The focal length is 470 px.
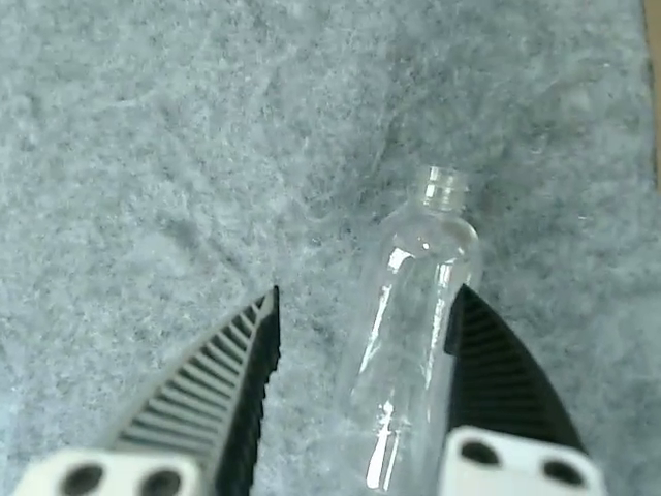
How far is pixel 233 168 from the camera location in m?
0.183

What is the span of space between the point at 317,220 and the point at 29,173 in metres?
0.121

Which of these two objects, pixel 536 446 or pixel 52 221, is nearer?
pixel 536 446

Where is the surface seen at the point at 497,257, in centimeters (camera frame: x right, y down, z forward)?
(6.3, 0.2, 17.5)

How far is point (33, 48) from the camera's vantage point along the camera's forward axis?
7.56 inches

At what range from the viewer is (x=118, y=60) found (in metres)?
0.187

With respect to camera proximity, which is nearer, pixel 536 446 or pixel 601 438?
pixel 536 446

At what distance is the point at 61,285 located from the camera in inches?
7.61

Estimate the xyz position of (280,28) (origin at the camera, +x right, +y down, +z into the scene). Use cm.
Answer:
(-1.9, -8.6, 18.0)

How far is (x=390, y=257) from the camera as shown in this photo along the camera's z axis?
17.6 centimetres

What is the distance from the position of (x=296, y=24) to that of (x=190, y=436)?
155mm

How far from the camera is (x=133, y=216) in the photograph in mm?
188

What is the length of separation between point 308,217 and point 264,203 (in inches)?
0.71

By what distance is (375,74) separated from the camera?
17.7 centimetres

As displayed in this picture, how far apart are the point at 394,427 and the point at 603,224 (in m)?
0.106

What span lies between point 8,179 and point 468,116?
18.7 centimetres

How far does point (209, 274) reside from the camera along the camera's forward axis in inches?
7.33

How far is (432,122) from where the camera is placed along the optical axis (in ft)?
0.574

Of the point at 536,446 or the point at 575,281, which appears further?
the point at 575,281

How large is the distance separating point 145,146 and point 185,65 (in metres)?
0.036

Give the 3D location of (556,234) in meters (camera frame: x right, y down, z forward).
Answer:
(0.083, -0.007, 0.173)
